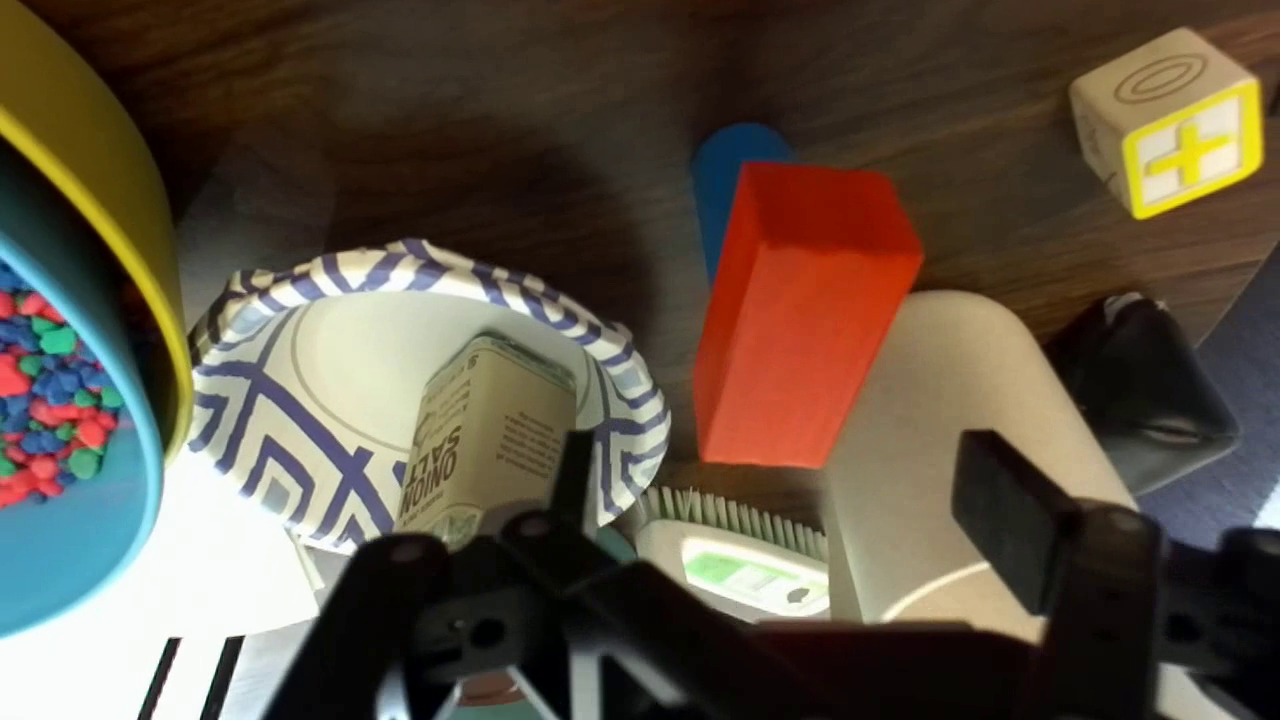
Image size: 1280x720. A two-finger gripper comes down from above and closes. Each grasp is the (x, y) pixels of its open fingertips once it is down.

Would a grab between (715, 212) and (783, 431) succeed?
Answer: No

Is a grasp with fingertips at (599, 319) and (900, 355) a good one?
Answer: Yes

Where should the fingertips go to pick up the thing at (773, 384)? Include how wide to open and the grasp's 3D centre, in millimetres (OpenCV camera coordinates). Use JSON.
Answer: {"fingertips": [[611, 295], [915, 313]], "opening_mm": 72, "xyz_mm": [28, -14, 170]}

